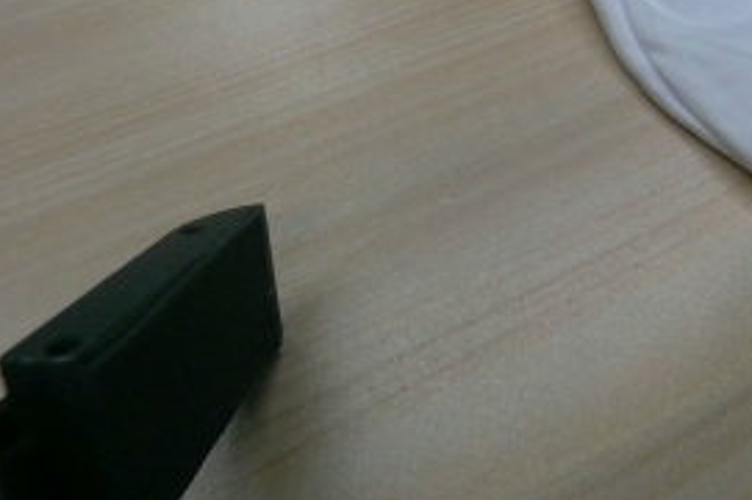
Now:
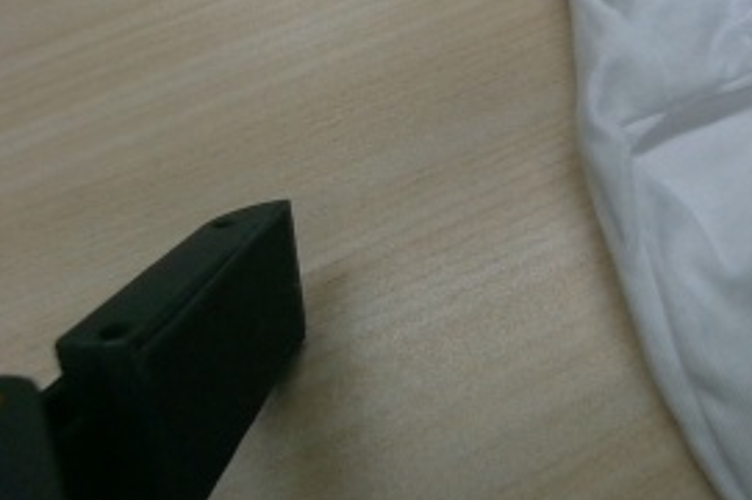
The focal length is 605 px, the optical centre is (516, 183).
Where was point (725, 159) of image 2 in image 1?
out of view
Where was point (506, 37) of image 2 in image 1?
out of view
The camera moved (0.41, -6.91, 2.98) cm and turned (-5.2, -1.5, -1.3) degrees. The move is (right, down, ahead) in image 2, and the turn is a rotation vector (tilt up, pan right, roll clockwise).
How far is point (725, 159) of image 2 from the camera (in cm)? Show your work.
Same point in image 1: out of view, so can't triangulate
Depth ≈ 11.4 cm
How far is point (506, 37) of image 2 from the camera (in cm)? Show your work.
Same point in image 1: out of view, so can't triangulate
Depth ≈ 13.1 cm
